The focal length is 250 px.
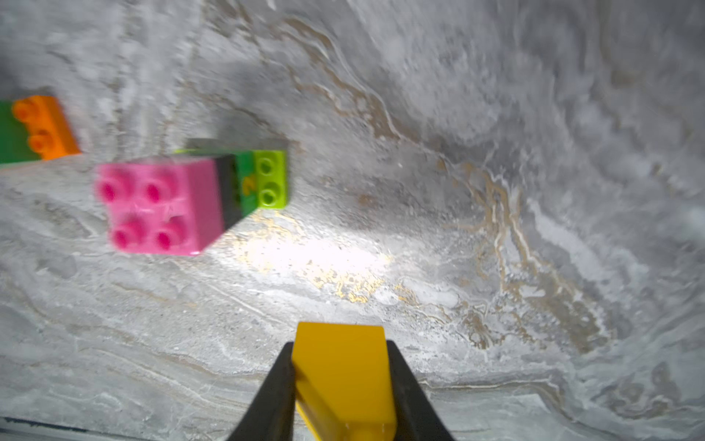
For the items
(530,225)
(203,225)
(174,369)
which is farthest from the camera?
(174,369)

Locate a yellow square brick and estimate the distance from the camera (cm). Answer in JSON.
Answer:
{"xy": [343, 366], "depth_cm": 8.0}

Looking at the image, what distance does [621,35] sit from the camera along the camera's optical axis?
11.7 centimetres

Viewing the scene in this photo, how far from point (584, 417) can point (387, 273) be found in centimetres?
18.6

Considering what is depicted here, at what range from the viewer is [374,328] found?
0.295 feet

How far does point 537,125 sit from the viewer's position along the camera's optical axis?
13.1cm

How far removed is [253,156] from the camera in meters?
0.135

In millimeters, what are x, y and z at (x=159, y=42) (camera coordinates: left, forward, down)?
(98, 134, -87)

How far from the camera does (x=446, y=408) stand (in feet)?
0.637

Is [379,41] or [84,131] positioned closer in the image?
[379,41]

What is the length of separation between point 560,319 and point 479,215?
91 mm

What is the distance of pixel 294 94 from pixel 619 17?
0.522 ft

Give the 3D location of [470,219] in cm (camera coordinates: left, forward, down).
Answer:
(-7.7, 14.8, 0.2)

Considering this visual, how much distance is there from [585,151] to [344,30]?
0.463ft

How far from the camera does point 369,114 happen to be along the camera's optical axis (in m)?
0.136

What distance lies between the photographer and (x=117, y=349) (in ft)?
0.669

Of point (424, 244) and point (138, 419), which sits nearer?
point (424, 244)

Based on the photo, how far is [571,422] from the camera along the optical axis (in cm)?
18.8
